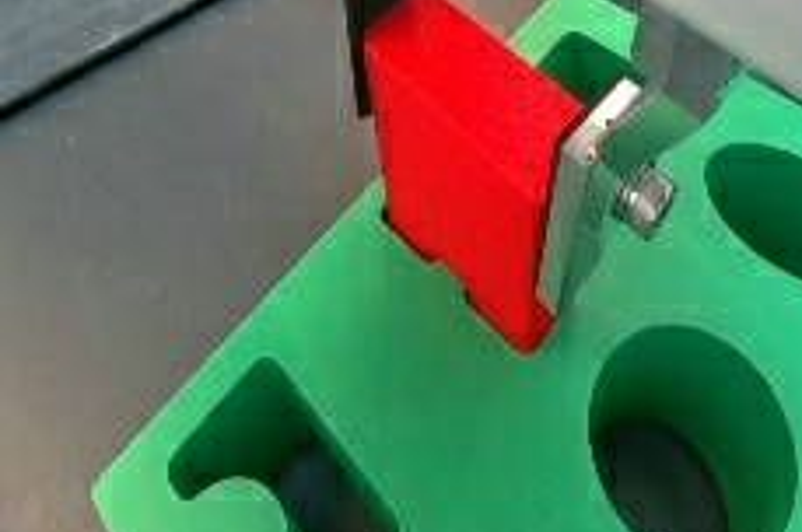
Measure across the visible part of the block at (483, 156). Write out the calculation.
Real span ≈ 6.6 cm
Opposite edges: (402, 237), (556, 84)
Span in pixels = √((556 - 402)² + (237 - 84)²) = 217 px
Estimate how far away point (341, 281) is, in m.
0.178
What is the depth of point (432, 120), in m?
0.141
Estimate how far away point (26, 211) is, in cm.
27.7
